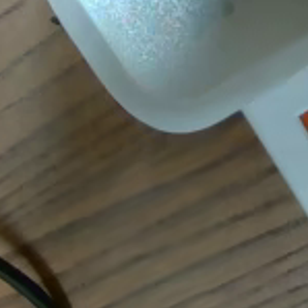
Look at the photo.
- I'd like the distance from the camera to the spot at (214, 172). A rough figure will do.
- Judging by eye, the spot at (214, 172) is 0.19 meters from the camera.
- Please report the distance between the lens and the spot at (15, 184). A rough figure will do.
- Seen from the camera, the spot at (15, 184) lies at a depth of 0.19 meters.
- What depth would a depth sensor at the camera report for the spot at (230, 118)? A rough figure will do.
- The distance from the camera to the spot at (230, 118) is 0.18 meters.
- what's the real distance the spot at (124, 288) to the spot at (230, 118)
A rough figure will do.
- distance from the spot at (124, 288) to the spot at (230, 118) is roughly 0.06 meters
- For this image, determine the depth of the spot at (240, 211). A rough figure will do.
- The distance between the camera and the spot at (240, 211) comes out to 0.19 meters.
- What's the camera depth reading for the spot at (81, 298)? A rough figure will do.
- The camera is separated from the spot at (81, 298) by 0.20 meters.
